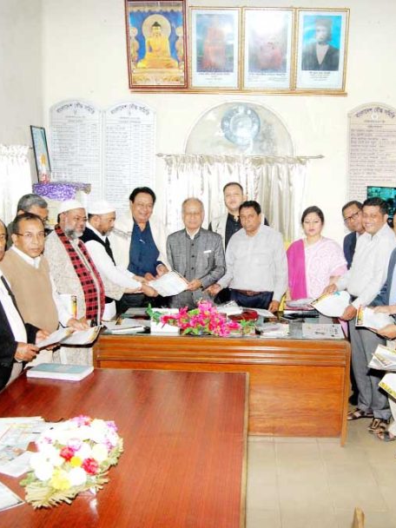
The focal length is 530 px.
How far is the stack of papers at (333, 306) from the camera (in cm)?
416.4
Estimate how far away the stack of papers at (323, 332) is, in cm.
396.9
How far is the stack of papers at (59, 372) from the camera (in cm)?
308.4
